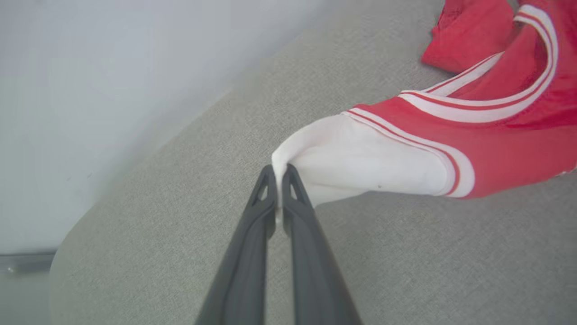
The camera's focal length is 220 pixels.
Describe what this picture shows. A dark two-fingered gripper is at the edge of a piece of red and white fabric lying on a grey surface, with a pale area at the upper left.
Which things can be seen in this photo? A red and white cloth item, a dark gripper with two fingers, a grey speckled surface and a pale smooth area are in view.
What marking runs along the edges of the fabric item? It has white bands with a thin stripe running through them.
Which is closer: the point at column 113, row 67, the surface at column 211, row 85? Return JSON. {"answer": "point at column 113, row 67"}
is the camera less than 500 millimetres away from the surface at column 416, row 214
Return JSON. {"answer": true}
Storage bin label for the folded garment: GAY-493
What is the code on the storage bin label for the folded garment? The storage bin label reads GAY-493.
